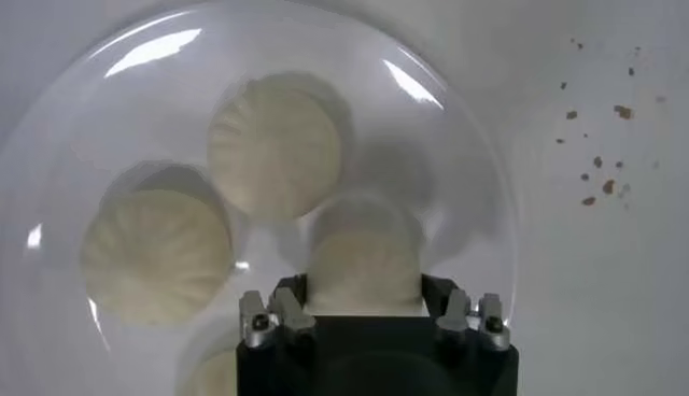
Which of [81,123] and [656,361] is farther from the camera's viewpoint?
[656,361]

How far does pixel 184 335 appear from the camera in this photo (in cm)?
22.8

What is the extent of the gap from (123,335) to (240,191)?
0.117 m

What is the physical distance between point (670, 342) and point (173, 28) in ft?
1.336

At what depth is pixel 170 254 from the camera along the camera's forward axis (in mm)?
205

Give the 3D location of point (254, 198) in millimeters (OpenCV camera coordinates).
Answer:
(-58, -2, 221)

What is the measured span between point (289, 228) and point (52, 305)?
14.5cm

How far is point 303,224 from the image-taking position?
0.234 metres

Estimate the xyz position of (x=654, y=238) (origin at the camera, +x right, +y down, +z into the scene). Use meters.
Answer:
(0.230, 0.027, 0.266)

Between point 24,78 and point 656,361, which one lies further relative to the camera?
point 656,361

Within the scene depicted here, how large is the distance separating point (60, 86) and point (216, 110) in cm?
8.1

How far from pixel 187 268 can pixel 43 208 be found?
88mm

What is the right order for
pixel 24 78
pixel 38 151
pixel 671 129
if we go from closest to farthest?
pixel 38 151 < pixel 24 78 < pixel 671 129

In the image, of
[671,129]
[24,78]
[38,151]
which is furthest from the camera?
[671,129]

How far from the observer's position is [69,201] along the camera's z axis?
207mm

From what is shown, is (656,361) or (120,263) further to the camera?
(656,361)

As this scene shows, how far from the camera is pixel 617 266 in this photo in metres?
0.264

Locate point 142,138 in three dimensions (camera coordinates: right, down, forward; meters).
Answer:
(-0.124, -0.039, 0.214)

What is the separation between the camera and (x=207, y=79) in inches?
8.39

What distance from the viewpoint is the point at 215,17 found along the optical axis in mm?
202

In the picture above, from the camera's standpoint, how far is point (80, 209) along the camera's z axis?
0.690ft

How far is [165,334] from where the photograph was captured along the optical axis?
0.743 feet

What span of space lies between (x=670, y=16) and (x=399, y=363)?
1.032ft
